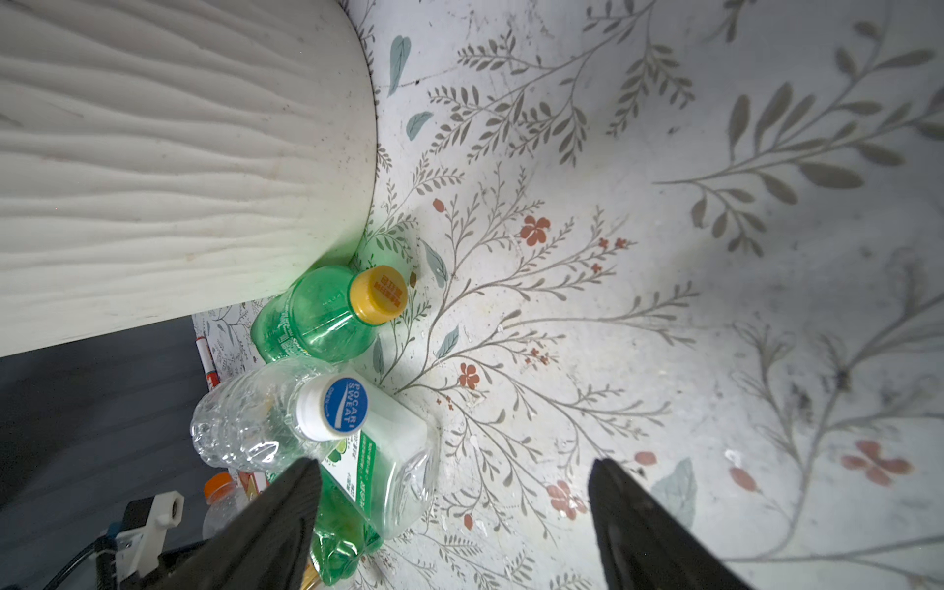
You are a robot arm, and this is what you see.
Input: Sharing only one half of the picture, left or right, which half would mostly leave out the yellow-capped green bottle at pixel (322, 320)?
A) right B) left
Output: A) right
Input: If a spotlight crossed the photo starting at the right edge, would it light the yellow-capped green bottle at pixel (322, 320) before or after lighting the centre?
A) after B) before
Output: A) after
